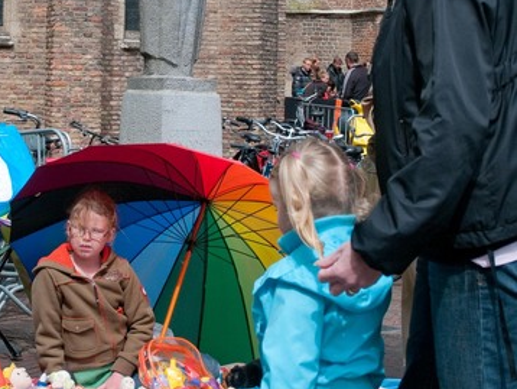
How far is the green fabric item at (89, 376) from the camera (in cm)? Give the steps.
Opposite edges: (72, 378), (112, 371)
True span ≈ 20.0 cm
Span in the image = √((112 - 72)² + (378 - 371)²) = 41 px
Focal length ≈ 1030 px
Depth = focal length · true span / span in the image = 1030 · 20.0 / 41 = 502.4 cm
